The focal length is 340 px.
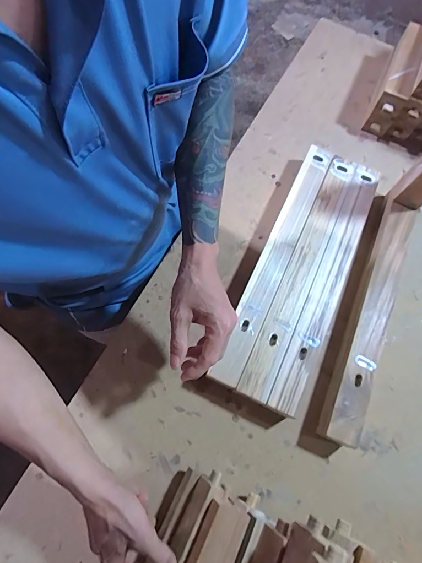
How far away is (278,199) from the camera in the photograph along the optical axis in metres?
0.643

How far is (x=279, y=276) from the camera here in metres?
0.535

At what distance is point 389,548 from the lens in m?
0.458

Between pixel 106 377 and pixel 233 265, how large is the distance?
0.275 metres

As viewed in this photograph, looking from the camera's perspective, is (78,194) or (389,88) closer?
(78,194)

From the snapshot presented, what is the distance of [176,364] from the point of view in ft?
1.273

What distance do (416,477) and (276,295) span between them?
0.329m

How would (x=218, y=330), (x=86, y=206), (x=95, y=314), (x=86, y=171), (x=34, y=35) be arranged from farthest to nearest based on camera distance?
(x=95, y=314) → (x=218, y=330) → (x=86, y=206) → (x=86, y=171) → (x=34, y=35)

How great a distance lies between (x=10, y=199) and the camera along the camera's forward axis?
0.251 m

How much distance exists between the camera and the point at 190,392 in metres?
0.512

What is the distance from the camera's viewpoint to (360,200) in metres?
0.592

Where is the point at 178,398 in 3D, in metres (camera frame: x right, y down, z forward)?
(-0.048, 0.176, 0.509)

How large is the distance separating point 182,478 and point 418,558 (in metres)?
0.334

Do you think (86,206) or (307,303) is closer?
(86,206)

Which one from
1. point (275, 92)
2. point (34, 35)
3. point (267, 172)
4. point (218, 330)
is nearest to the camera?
point (34, 35)

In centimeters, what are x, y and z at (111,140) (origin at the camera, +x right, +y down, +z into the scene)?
(-8.0, -11.3, 27.2)

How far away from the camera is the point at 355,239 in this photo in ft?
1.875

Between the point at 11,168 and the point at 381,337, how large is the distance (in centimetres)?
51.2

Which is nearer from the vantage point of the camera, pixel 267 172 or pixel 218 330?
pixel 218 330

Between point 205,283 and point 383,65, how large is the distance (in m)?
0.754

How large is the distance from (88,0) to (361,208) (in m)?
0.529

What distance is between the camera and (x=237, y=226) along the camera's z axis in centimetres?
60.9

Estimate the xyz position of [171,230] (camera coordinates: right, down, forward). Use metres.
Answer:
(-0.069, -0.089, 0.594)
